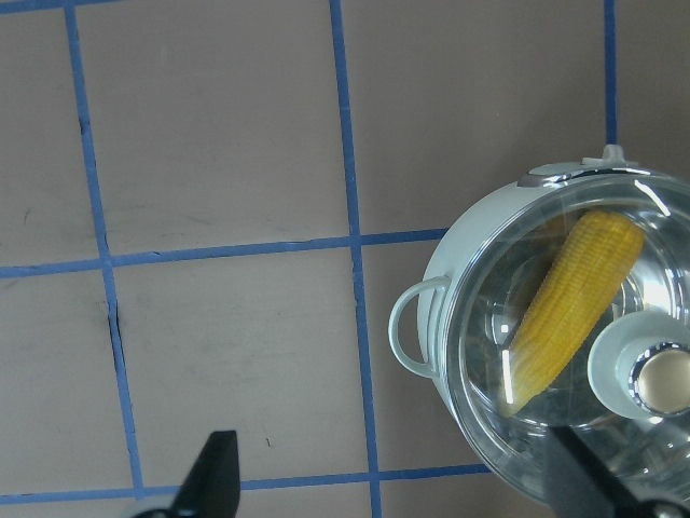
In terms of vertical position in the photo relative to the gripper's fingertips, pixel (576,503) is further down.
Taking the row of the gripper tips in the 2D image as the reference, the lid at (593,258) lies above it.
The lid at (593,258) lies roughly 28.1 cm from the fingertips.
